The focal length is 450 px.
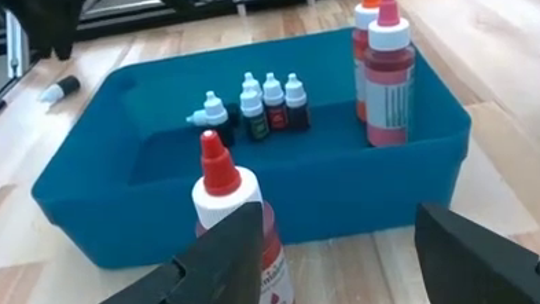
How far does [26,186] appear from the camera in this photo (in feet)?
1.30

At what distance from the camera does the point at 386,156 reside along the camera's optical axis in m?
0.24

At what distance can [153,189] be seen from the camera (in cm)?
24.4

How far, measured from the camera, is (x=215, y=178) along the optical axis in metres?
0.18

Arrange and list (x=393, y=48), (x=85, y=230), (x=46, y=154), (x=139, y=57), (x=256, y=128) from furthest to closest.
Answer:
(x=139, y=57) → (x=46, y=154) → (x=256, y=128) → (x=393, y=48) → (x=85, y=230)

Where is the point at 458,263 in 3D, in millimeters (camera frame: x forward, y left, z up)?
(82, -35, -21)

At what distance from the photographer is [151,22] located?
711mm

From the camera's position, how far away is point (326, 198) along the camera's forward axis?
256mm

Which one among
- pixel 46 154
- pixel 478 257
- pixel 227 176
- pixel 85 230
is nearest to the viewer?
pixel 478 257

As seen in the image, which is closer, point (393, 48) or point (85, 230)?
point (85, 230)

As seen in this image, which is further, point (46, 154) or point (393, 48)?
point (46, 154)

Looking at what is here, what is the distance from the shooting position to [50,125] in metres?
0.49

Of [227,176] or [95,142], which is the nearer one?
[227,176]

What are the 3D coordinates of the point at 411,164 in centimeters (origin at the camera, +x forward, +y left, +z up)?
(24.1, -7.8, -0.7)

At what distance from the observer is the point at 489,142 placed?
1.089ft

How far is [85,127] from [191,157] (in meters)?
0.09

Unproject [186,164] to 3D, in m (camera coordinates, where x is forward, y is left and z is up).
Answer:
(0.378, 0.069, -0.010)

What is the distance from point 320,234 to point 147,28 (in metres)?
0.55

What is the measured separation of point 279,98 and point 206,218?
211mm

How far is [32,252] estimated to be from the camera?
12.78 inches

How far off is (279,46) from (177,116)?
0.12 m

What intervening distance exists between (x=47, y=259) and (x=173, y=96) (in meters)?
0.17

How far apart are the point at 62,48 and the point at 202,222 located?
1.303 feet
